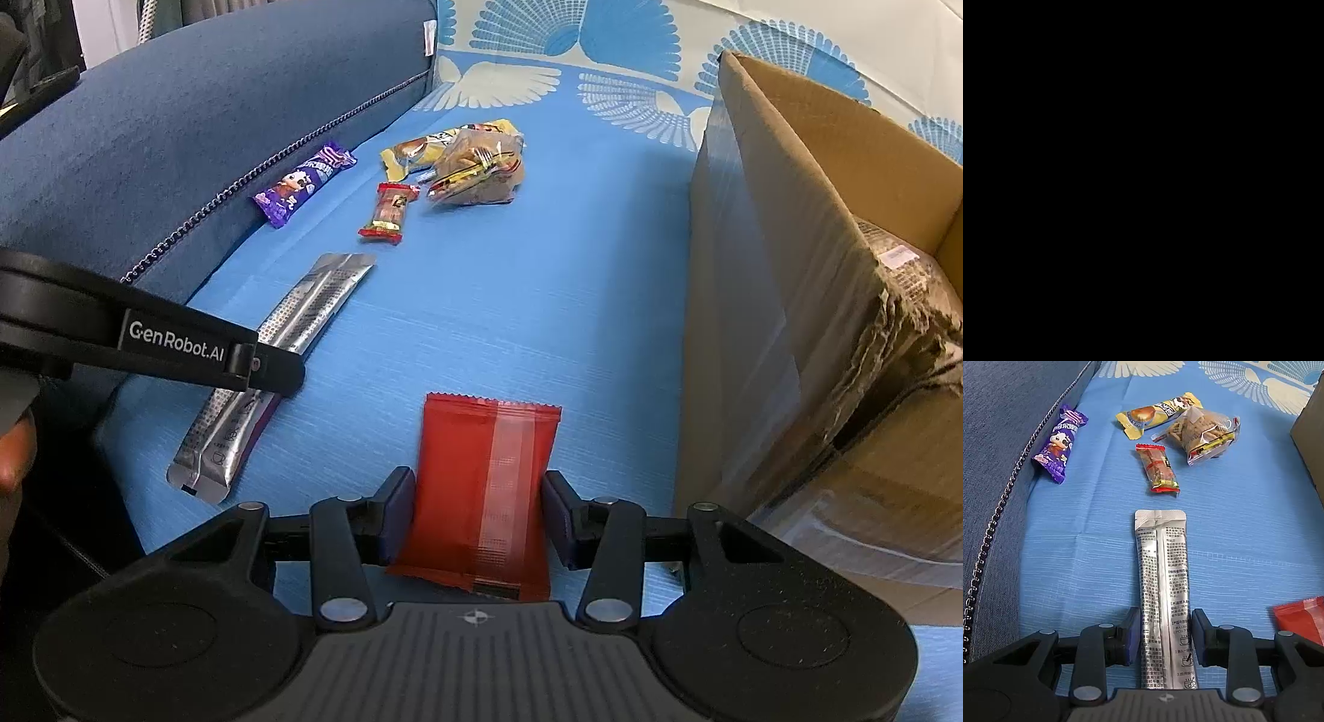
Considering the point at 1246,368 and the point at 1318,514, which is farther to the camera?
the point at 1246,368

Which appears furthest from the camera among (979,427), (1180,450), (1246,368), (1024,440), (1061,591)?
(1246,368)

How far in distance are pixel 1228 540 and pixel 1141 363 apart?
40.6cm

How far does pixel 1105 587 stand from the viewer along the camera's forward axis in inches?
7.21

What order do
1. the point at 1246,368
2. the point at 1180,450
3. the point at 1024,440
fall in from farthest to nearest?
the point at 1246,368, the point at 1180,450, the point at 1024,440

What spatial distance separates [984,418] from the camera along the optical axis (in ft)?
0.423

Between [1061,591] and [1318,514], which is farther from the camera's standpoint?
[1318,514]

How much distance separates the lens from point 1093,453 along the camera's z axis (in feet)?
0.886

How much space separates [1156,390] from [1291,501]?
264 mm

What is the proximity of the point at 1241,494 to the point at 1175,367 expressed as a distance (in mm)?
347

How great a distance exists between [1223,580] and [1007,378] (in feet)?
0.716

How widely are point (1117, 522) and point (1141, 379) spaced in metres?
0.311

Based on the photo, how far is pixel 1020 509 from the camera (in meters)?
0.195

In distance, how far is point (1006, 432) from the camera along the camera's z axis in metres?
0.161

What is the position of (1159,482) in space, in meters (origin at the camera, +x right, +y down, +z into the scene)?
(0.013, -0.052, 0.234)

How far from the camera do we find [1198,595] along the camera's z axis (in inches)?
7.44

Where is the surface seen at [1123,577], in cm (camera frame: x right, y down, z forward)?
(-1.4, 2.5, 18.9)

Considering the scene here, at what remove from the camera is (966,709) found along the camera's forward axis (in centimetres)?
4.6

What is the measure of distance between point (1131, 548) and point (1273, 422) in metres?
0.342

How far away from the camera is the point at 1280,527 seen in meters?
0.241

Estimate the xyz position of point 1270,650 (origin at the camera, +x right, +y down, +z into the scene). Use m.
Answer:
(0.045, 0.039, 0.084)

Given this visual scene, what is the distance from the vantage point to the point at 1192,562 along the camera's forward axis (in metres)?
0.206

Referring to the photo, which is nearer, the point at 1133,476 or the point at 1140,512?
the point at 1140,512
